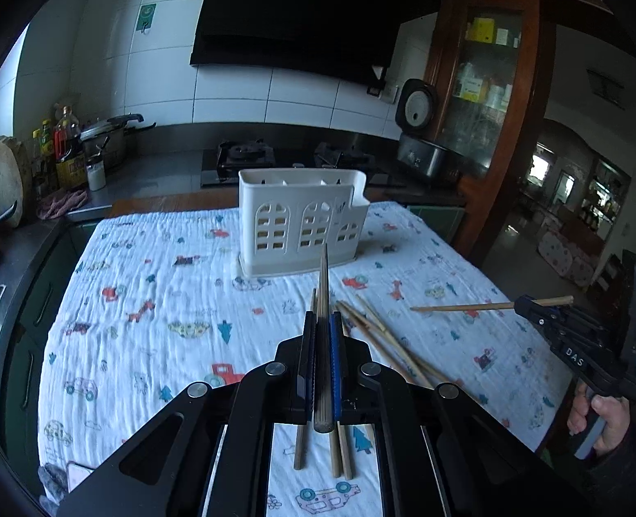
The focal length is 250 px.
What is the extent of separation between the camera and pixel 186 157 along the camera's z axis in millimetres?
842

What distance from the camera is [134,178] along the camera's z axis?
0.633m

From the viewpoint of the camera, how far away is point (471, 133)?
3.348ft

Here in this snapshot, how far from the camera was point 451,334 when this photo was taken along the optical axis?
325 millimetres

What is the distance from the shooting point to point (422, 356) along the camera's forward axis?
0.290 metres

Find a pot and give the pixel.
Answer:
(108,139)

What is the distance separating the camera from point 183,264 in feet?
1.174

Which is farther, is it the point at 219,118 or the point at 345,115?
the point at 345,115

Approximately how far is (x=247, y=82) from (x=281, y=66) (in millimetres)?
164

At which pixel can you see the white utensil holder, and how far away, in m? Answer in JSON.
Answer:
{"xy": [303, 226], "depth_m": 0.342}

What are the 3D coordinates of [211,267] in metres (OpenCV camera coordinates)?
(-0.164, 0.014, 0.366)

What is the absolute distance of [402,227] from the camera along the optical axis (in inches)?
23.10

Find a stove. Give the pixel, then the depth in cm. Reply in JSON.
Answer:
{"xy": [248, 154], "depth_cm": 80.8}

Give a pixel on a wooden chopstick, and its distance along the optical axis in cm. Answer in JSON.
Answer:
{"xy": [322, 286], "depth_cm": 15.8}

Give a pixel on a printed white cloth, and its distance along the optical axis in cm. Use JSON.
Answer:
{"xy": [157, 318], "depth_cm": 26.8}

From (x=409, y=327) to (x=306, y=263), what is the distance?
181 mm

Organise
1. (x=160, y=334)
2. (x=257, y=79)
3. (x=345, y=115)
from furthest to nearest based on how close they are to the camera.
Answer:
(x=345, y=115) → (x=257, y=79) → (x=160, y=334)

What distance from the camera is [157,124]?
2.665 ft

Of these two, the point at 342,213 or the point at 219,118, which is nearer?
the point at 342,213

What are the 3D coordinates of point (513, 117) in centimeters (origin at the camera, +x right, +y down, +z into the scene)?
(85.6, -62.1, 72.5)

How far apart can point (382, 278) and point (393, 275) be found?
0.024 meters

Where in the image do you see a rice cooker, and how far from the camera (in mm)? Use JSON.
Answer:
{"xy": [427, 154], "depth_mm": 978}

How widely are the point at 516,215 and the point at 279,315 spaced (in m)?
5.398
